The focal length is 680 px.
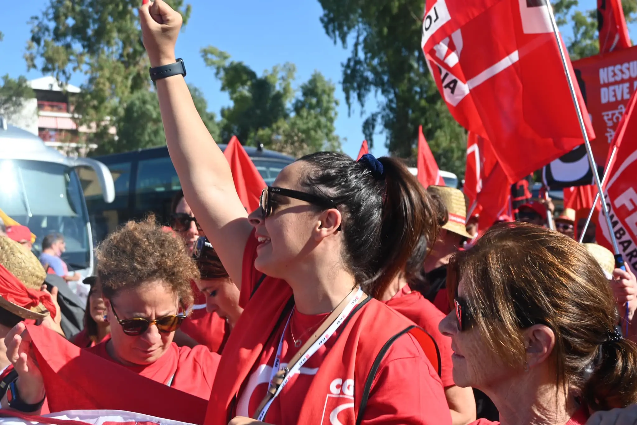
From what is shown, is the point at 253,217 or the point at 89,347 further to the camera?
the point at 89,347

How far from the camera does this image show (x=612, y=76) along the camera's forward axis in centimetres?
530

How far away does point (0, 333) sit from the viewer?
2520mm

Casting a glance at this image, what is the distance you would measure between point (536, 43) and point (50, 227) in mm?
7737

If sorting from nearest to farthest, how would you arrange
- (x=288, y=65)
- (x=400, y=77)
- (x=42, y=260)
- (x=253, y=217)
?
(x=253, y=217)
(x=42, y=260)
(x=400, y=77)
(x=288, y=65)

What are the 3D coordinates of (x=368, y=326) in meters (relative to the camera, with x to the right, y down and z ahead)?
(0.14, 0.31, 1.84)

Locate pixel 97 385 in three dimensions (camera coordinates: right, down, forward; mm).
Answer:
(-697, 547, 2133)

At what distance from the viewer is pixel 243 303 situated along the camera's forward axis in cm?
225

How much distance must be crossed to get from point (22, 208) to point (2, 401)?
25.4ft

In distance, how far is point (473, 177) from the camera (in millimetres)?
7227

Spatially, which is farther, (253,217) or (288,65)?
(288,65)

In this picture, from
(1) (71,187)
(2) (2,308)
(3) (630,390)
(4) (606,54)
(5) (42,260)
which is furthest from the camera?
(1) (71,187)

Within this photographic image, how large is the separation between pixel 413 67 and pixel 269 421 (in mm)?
23195

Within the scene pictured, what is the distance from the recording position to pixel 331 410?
172 centimetres

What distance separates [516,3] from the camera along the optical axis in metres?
3.84

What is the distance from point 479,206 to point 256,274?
478 centimetres

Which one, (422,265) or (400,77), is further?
(400,77)

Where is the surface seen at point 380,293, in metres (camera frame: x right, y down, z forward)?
(0.20, 0.26, 2.20)

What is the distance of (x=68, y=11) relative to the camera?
25.5m

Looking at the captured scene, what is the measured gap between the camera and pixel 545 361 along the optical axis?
1663mm

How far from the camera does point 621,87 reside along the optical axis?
526 cm

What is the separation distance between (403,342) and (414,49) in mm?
23168

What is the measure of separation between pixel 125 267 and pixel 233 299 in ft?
2.39
